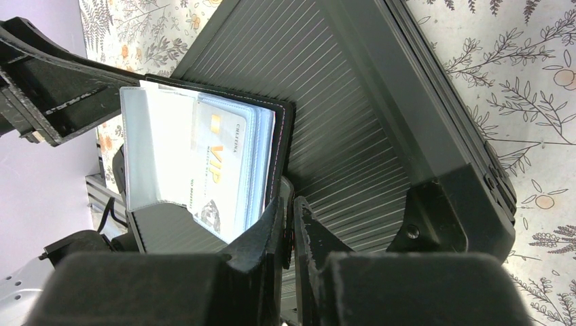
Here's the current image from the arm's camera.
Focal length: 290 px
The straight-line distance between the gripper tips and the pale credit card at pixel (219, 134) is 7.8 centimeters.
